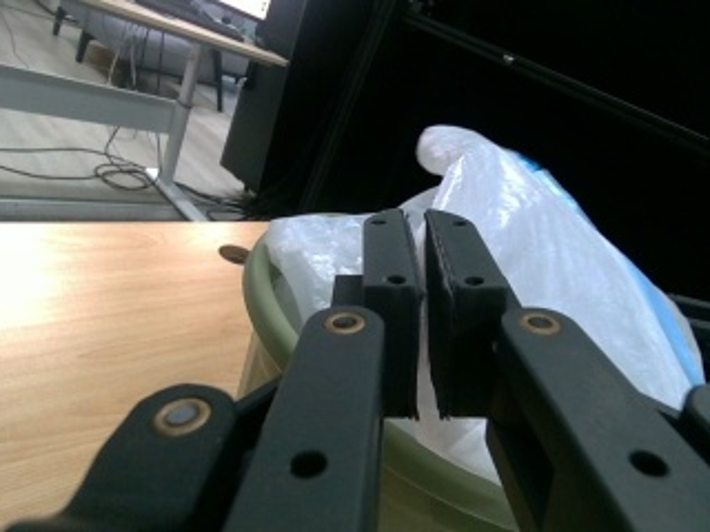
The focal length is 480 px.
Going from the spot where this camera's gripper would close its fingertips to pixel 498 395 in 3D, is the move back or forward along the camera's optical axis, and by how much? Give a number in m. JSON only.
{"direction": "back", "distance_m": 0.030}

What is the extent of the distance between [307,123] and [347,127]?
0.966 ft

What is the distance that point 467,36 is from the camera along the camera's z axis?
55.14 inches

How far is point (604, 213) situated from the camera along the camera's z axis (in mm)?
1198

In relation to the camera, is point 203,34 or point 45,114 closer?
point 203,34

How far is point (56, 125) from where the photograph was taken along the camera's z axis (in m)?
2.324

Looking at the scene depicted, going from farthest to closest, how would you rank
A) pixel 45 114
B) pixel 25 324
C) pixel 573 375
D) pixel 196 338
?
1. pixel 45 114
2. pixel 196 338
3. pixel 25 324
4. pixel 573 375

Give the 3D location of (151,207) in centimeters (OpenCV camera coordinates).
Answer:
(-81.3, -23.8, 199.0)

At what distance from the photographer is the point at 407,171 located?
66.89 inches

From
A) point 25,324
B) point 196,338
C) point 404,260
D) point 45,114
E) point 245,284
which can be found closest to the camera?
point 404,260

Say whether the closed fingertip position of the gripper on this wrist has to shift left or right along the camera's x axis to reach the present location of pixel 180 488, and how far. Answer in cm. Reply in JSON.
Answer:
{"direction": "left", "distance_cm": 2.9}

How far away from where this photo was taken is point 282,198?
206.9cm

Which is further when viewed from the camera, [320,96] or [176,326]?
[320,96]

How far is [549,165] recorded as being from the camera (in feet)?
4.258

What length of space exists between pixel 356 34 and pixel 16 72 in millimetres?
1111

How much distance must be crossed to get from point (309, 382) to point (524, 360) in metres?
0.029

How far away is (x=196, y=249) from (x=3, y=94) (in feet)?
4.853

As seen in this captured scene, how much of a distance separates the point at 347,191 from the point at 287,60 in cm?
52.8

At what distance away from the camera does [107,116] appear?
1867mm

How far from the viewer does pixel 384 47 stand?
156.1 centimetres

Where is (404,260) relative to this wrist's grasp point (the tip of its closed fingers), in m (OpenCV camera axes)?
(-0.002, 0.004, -0.013)

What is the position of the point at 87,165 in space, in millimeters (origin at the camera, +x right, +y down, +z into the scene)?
(-1125, -428, 2100)

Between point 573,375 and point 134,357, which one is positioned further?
point 134,357

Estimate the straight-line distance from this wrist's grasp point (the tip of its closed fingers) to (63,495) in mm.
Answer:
297

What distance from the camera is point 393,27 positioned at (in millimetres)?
1536

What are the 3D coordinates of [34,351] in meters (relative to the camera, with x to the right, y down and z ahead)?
(-0.241, 0.064, 0.376)

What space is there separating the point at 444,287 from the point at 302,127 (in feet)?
6.308
